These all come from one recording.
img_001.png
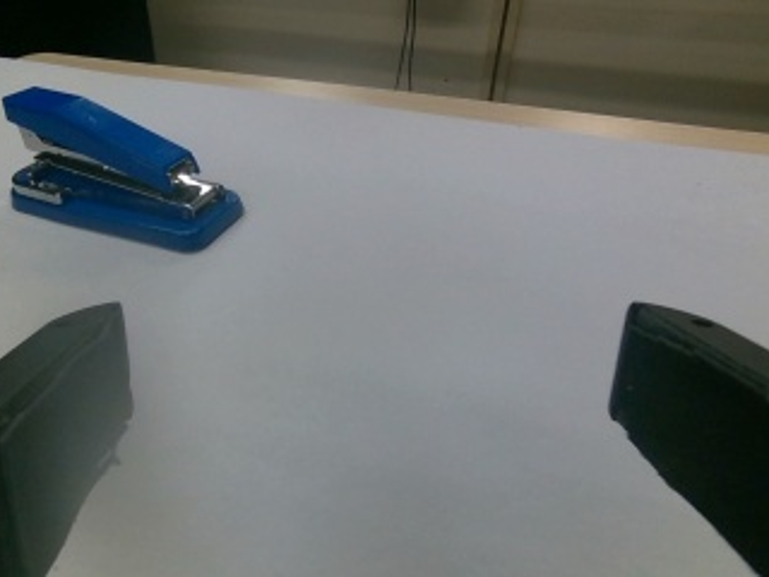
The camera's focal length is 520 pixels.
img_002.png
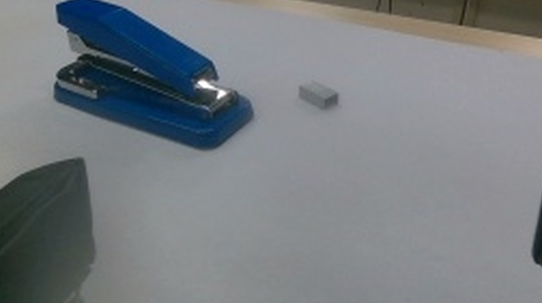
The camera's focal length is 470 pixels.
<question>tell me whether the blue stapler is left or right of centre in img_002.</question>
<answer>left</answer>
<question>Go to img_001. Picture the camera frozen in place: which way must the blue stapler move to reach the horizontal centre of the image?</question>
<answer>right</answer>
